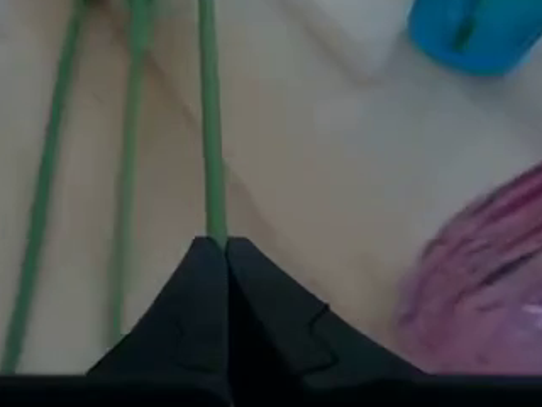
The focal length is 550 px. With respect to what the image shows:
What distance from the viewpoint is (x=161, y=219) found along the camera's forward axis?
0.626 feet

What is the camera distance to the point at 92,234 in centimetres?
18.3

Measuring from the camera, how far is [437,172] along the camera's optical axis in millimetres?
226

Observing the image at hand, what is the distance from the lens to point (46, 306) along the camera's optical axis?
0.166m

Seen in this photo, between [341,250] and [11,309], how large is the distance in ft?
0.364

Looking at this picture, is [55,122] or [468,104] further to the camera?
[468,104]

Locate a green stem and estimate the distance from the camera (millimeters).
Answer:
(207, 131), 216 millimeters

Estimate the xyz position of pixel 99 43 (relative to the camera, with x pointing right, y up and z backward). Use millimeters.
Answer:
(-77, 72, -235)

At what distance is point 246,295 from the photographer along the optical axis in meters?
0.080

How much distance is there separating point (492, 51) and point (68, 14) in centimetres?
19.0

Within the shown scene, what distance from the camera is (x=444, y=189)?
0.222 m

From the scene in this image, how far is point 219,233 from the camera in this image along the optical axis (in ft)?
0.621

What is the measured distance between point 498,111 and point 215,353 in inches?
8.71

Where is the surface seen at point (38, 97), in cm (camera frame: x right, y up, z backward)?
(-9.5, 4.3, -21.1)

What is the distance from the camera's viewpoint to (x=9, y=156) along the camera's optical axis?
193mm

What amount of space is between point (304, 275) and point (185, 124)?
2.99 inches

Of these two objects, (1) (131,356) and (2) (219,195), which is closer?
(1) (131,356)

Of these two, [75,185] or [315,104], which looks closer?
[75,185]
